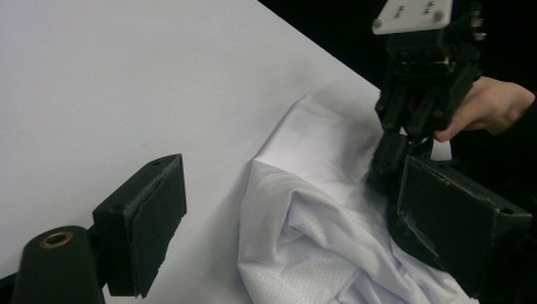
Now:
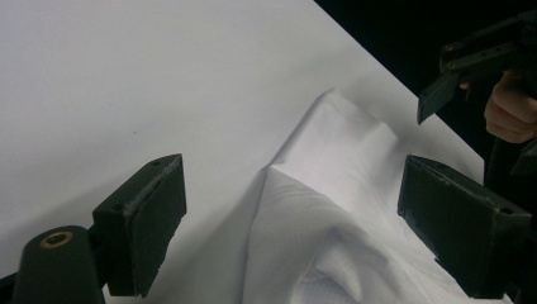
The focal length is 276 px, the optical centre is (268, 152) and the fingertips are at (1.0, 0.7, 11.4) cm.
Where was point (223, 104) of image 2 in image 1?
[212, 116]
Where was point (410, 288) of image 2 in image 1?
[361, 230]
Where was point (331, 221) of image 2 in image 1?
[294, 188]
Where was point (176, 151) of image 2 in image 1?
[176, 152]
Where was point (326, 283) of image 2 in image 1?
[303, 241]
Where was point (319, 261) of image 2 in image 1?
[290, 219]
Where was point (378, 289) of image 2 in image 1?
[337, 235]
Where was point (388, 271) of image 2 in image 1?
[341, 220]
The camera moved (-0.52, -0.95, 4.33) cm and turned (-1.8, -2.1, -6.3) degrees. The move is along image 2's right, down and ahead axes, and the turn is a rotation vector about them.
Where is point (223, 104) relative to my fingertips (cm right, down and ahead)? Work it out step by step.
Match in image 1: (212, 116)
Lens distortion: small
With the camera's turn undone = (212, 116) rotated by (1.8, 2.1, 6.3) degrees = (227, 102)
Disparity in x = 227 - 223 = 4 px, too small to triangulate
Depth ~ 19.1 cm
Right of the camera = (x - centre x) * depth / focal length = (223 - 268) * 19.1 / 276 = -3.1 cm
Down from the camera = (y - centre y) * depth / focal length = (104 - 152) * 19.1 / 276 = -3.3 cm
Offset = (right, down, depth) - fingertips = (-3.1, -3.3, 19.1) - (1.0, 0.7, 11.4) = (-4.1, -4.0, 7.7) cm
Between the fingers? no
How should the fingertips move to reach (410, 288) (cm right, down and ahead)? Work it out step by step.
Match in image 1: (361, 230)
Lens distortion: small
With the camera's turn undone = (361, 230) rotated by (1.8, 2.1, 6.3) degrees = (363, 232)
Disparity in y = 232 - 288 = -56 px
Pixels from centre = 232 - 152 = 80 px
Depth = (focal length * move down - pixels from centre * move ahead) / disparity = (276 * (-0.95) - 80 * 4.33) / (-56) = (-262.2 - 346.4) / (-56) = -608.6 / (-56) = 10.9 cm
Right of the camera = (x - centre x) * depth / focal length = (410 - 268) * 10.9 / 276 = 5.6 cm
Down from the camera = (y - centre y) * depth / focal length = (288 - 152) * 10.9 / 276 = 5.4 cm
Offset = (right, down, depth) - fingertips = (5.6, 5.4, 10.9) - (1.0, 0.7, 11.4) = (4.6, 4.7, -0.5) cm
Between the fingers? no
